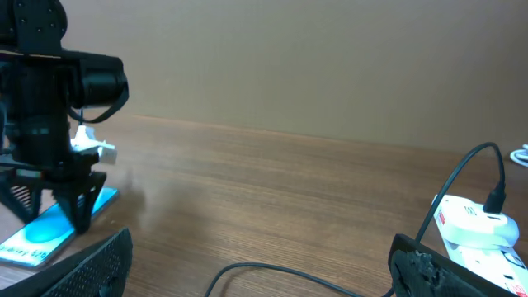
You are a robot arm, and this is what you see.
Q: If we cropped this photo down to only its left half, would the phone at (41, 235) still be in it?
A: yes
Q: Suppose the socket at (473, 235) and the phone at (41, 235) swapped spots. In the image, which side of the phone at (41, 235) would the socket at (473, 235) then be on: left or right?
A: left
